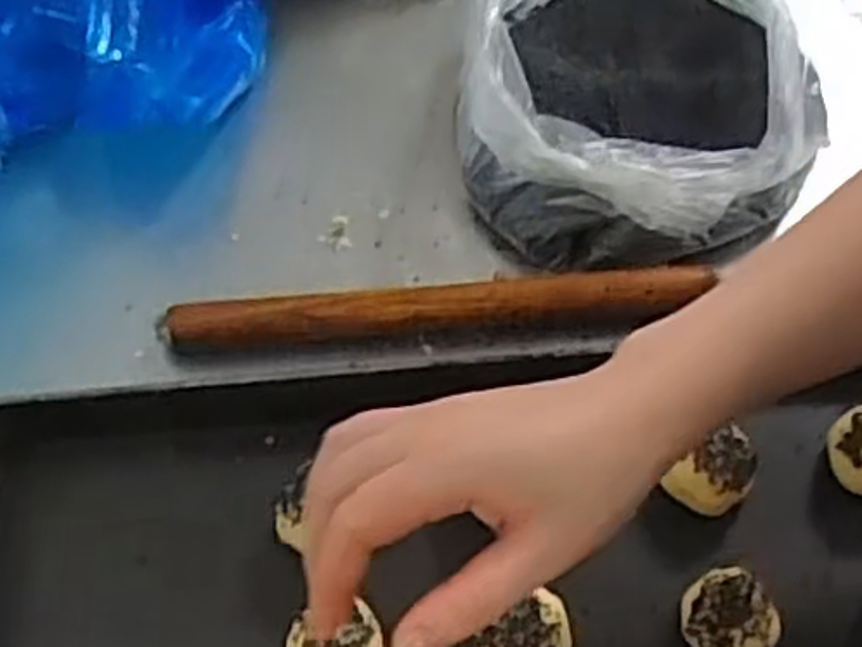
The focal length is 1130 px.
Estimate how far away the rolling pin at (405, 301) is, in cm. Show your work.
Edge pixels: (157, 327), (718, 283)
Actual span ≈ 30.0 cm
Apparent span = √((718 − 157)² + (327 − 283)²) = 563 px
Distance from the camera = focal length × actual span / apparent span = 1130 × 30.0 / 563 = 60.2 cm
